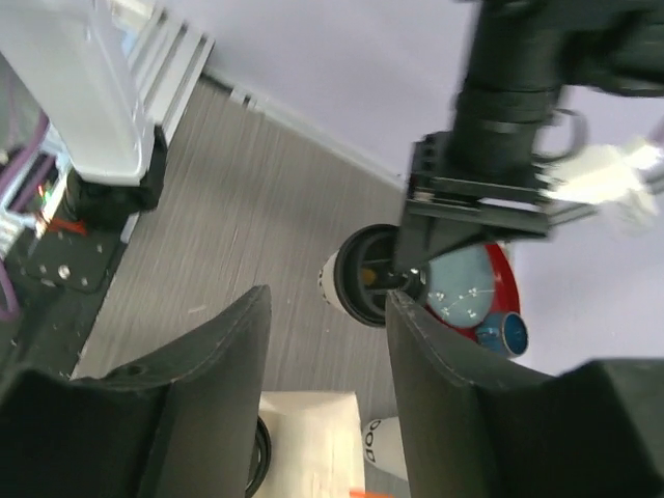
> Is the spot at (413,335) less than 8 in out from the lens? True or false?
true
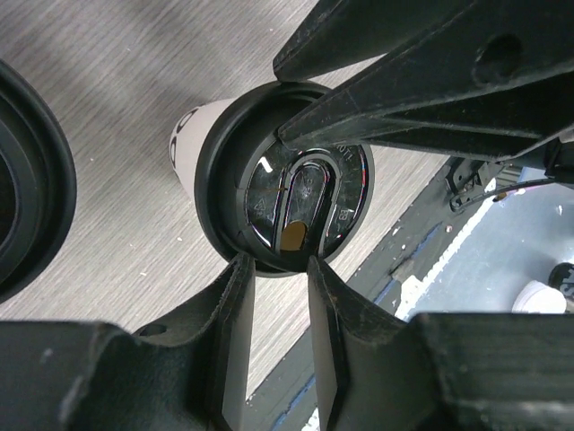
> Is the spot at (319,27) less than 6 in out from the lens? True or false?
true
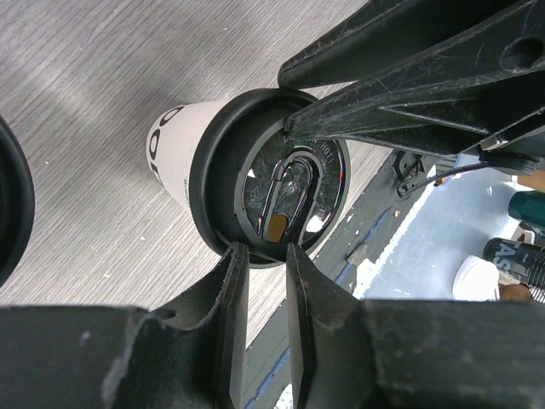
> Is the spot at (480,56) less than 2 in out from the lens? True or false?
false
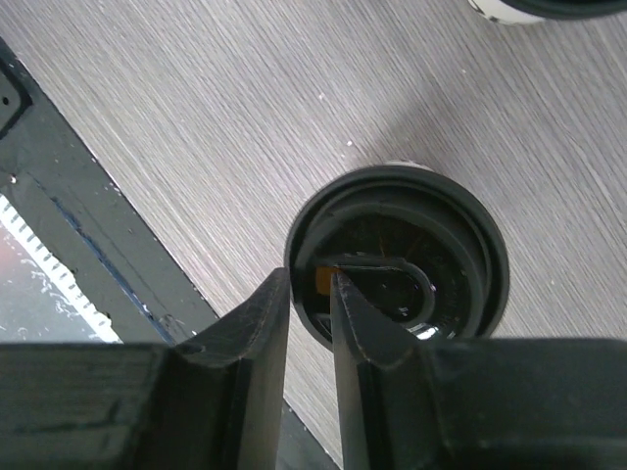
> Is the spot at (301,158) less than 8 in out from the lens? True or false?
false
